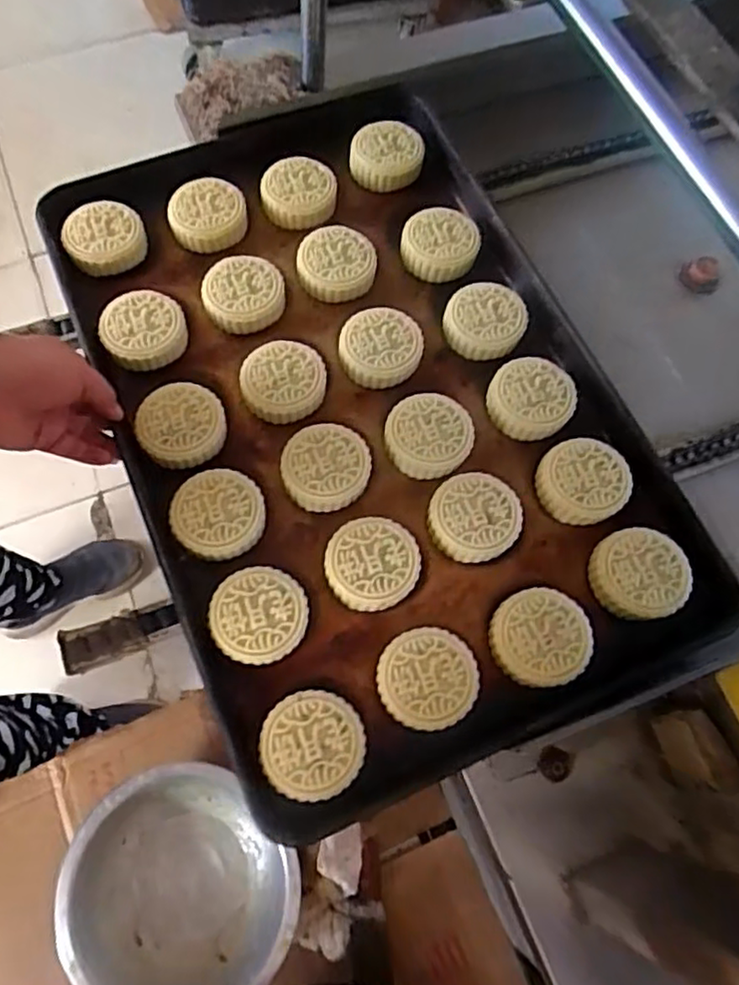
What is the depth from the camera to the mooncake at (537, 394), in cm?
54.9
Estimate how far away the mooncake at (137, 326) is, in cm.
56.0
